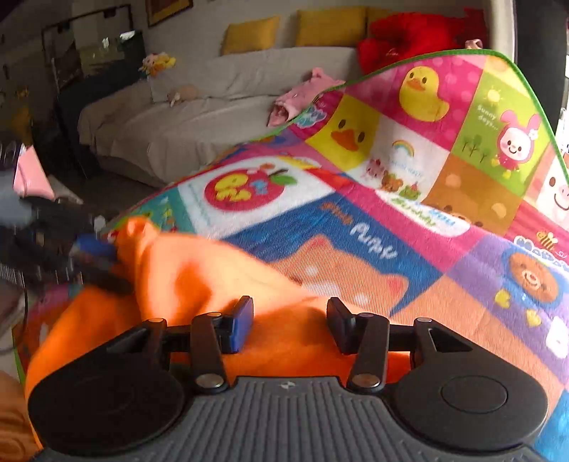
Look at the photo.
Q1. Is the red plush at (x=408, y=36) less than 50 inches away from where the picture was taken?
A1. Yes

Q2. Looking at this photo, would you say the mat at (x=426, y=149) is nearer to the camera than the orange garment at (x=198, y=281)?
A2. No

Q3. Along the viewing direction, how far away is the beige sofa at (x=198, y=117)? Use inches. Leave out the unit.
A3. 42.8

